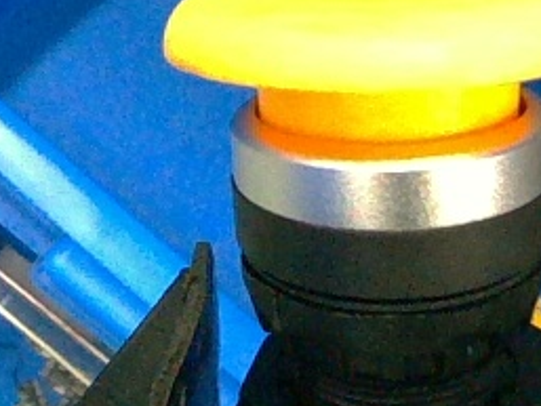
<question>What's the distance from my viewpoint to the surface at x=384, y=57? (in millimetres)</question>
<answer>Around 66 millimetres</answer>
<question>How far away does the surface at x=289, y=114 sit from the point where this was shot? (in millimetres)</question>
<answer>Around 75 millimetres</answer>
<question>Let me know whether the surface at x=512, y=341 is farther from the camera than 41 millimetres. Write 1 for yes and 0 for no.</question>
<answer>1</answer>
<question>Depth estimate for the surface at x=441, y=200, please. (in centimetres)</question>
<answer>Around 7.0 centimetres</answer>
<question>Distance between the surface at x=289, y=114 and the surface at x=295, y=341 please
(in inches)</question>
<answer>Around 0.8 inches</answer>
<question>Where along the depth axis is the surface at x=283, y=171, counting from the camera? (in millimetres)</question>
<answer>Around 74 millimetres</answer>
